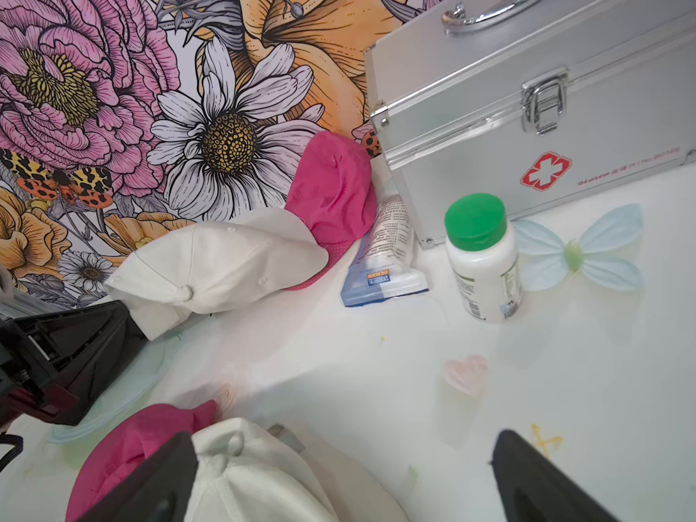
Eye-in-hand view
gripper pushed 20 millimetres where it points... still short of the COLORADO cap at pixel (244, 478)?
Yep.
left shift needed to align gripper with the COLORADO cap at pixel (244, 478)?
Yep.
